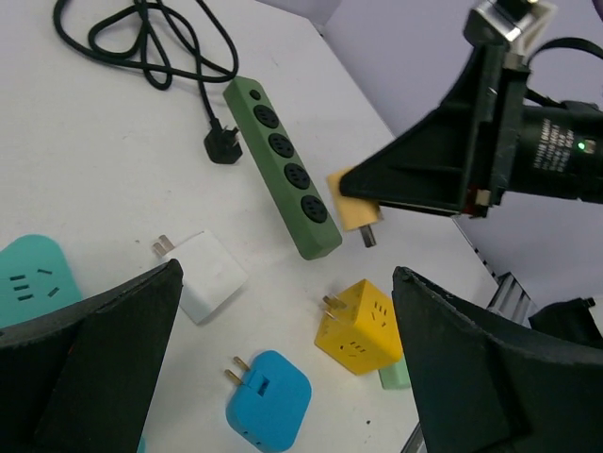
Please say whether the green power strip appears left or right of the white charger in the photo. right
Tell me: is the plug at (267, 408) closer to or farther from the camera than the green power strip? closer
Does 20 cm of forward motion undershoot the white charger, in terms of where the gripper's fingertips end up? Answer yes or no. no
